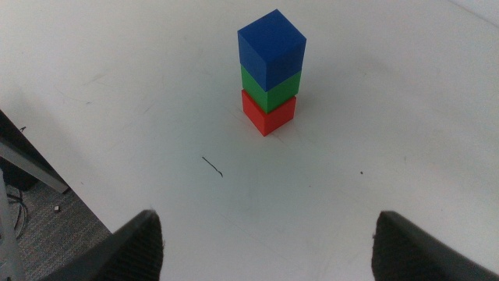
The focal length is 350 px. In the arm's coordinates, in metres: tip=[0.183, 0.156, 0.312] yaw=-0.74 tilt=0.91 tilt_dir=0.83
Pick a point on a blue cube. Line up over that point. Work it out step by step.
Blue cube: at (273, 41)
Going straight down, the gripper lands: below the picture
Gap right in the picture: about 0.018 m
Gap up in the picture: about 0.231 m
Picture right, in the arm's axes = (cos(yaw), sin(yaw)) = (cos(-0.74), sin(-0.74)) = (0.738, -0.674)
Picture up, in the arm's axes = (-sin(yaw), cos(yaw)) = (0.674, 0.738)
Move = gap right * picture right + gap up * picture up = 0.018 * (0.738, -0.674) + 0.231 * (0.674, 0.738) = (0.169, 0.158) m
New position = tip + move = (0.183, 0.156) + (0.169, 0.158) = (0.352, 0.314) m
Distance to move = sqrt(0.169^2 + 0.158^2) = 0.231 m
Already lined up (within 0.02 m)? 0.231 >= 0.02, so no
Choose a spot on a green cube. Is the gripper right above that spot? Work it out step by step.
Green cube: at (269, 98)
Going straight down, the gripper lands: below the picture
Gap right in the picture: about 0.016 m
Gap up in the picture: about 0.212 m
Picture right, in the arm's axes = (cos(yaw), sin(yaw)) = (cos(-0.74), sin(-0.74)) = (0.738, -0.674)
Picture up, in the arm's axes = (-sin(yaw), cos(yaw)) = (0.674, 0.738)
Move = gap right * picture right + gap up * picture up = 0.016 * (0.738, -0.674) + 0.212 * (0.674, 0.738) = (0.155, 0.146) m
New position = tip + move = (0.183, 0.156) + (0.155, 0.146) = (0.338, 0.302) m
Distance to move = sqrt(0.155^2 + 0.146^2) = 0.213 m
Lined up (within 0.02 m)? 0.213 >= 0.02, so no
